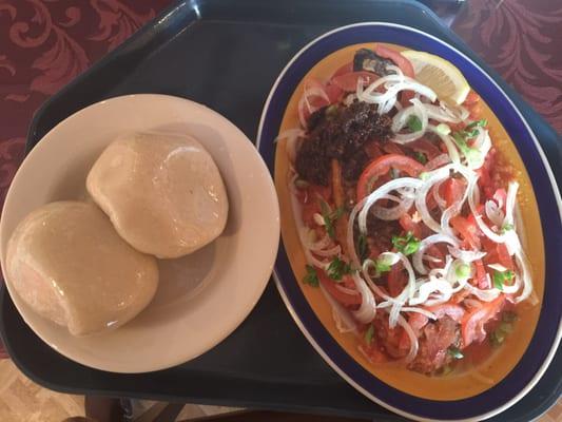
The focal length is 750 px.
Does the sliced onion near <381, 194> lie beyond 1000 millimeters of the camera? (Y/N) N.
In this picture, how far from the camera is the lemon wedge near <439, 76>? A rough figure will do. About 569 millimeters.
I'd like the distance from the camera to the sliced tomato near <384, 169>. A rough figure will do. About 524 millimeters.
If you stretched a string from the lemon wedge near <439, 76> straight to the spot at pixel <387, 238>, how long would it be? A rough figure will do. About 138 millimeters.
What's the distance to the spot at pixel <115, 318> from the camera position? A rough figure will do. About 432 millimeters.
what is distance between the sliced onion near <381, 194> and the sliced tomato near <384, 169>
A rough figure will do. About 19 millimeters.
What's the range from the camera to the spot at pixel <435, 219>? A rough figure will do. About 534 millimeters.
What's the z-distance of the spot at pixel <82, 19> from the camera? A rough figure will do. About 655 millimeters.
